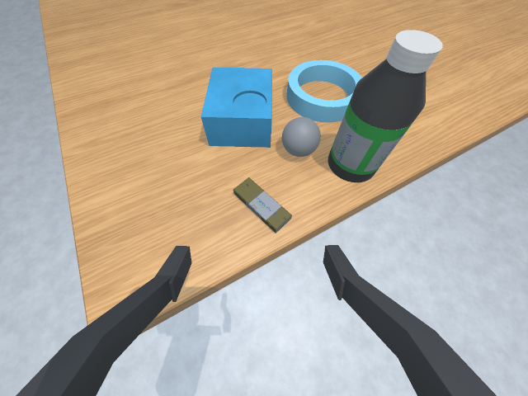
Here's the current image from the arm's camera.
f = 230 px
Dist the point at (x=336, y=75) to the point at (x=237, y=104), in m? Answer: 0.169m
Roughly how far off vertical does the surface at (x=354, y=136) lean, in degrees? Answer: 0 degrees
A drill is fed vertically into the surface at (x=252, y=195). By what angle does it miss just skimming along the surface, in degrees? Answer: 90 degrees
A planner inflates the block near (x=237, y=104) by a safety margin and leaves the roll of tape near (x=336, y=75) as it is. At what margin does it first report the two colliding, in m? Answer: 0.023m
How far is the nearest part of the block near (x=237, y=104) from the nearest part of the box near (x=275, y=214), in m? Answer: 0.051m
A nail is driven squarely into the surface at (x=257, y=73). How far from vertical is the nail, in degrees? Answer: 0 degrees
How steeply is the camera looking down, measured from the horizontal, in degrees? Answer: 60 degrees
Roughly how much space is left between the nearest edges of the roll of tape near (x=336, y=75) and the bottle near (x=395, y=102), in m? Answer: 0.040m
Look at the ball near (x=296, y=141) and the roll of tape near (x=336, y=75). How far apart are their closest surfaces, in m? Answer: 0.035m
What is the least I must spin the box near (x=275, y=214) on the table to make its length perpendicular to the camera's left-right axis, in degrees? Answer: 46 degrees
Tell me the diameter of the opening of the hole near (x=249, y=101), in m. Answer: 0.037m
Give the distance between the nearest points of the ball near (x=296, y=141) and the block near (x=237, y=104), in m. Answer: 0.012m
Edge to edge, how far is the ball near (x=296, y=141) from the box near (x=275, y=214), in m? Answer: 0.052m
